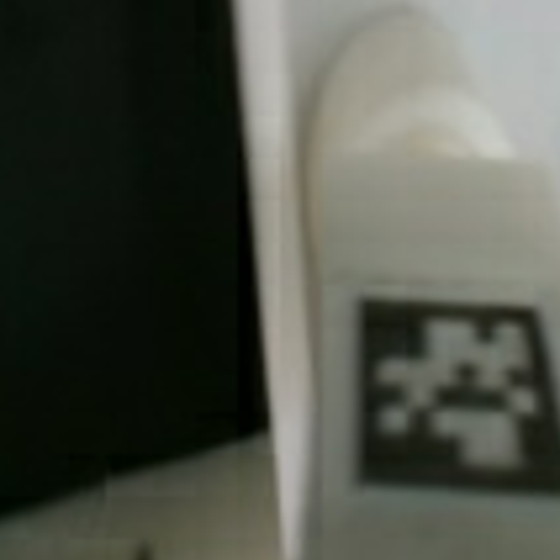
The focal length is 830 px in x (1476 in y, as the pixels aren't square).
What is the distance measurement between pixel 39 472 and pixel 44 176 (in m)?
0.033

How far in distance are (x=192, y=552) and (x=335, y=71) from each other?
5.1 cm

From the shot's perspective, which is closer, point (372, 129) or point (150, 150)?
point (372, 129)

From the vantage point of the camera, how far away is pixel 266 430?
16.2 centimetres

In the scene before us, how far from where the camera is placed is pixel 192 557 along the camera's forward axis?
0.129 m

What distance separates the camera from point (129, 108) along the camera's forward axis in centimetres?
14.6

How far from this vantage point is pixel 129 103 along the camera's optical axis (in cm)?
14.6

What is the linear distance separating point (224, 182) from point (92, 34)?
27mm

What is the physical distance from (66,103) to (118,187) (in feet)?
0.040

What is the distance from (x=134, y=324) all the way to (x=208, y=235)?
0.017 m

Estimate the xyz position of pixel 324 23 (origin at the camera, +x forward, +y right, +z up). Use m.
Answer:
(0.142, 0.008, 0.025)

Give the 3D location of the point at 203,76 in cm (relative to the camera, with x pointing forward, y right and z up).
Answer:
(14.6, -1.3, 2.0)

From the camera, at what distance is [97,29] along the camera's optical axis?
0.468ft

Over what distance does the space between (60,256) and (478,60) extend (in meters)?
0.077

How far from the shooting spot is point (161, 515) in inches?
5.77

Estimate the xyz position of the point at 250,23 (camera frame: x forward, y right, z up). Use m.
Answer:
(0.107, -0.004, 0.019)

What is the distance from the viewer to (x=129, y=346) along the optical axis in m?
0.156

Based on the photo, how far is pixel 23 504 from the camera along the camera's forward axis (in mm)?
163

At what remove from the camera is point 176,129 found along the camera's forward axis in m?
0.147
